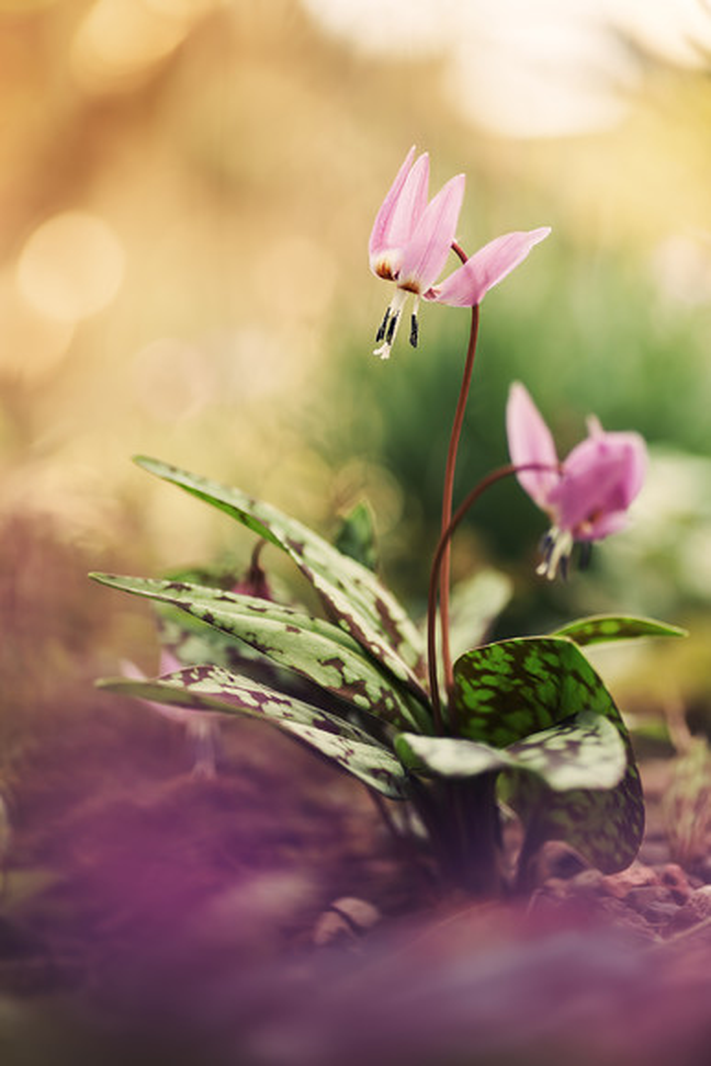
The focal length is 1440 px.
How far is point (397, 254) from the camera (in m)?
0.337
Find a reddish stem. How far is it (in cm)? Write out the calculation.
Pixel: (451, 484)
Endpoints: (447, 690), (462, 249)
Apparent size = sqrt((462 - 447)**2 + (690 - 249)**2) = 441 px
Physical size ~ 11.1 cm
Distance = focal length * physical size / apparent size = 1440 * 11.1 / 441 = 36.2 cm
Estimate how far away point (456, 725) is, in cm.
36.4
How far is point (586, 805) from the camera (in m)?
0.349
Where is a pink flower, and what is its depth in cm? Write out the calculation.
Pixel: (430, 245)
Endpoints: (412, 147), (416, 346)
Apparent size = sqrt((416 - 412)**2 + (346 - 147)**2) = 199 px
Physical size ~ 4.6 cm
Distance = focal length * physical size / apparent size = 1440 * 4.6 / 199 = 33.3 cm
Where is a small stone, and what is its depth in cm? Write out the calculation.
Pixel: (344, 921)
Endpoints: (315, 938), (375, 907)
Apparent size = sqrt((375 - 315)**2 + (938 - 907)**2) = 68 px
Physical size ~ 1.7 cm
Distance = focal length * physical size / apparent size = 1440 * 1.7 / 68 = 36.0 cm
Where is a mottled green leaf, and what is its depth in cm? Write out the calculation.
Pixel: (285, 640)
Endpoints: (98, 574), (425, 714)
Apparent size = sqrt((425 - 98)**2 + (714 - 574)**2) = 356 px
Physical size ~ 8.6 cm
Distance = focal length * physical size / apparent size = 1440 * 8.6 / 356 = 34.8 cm
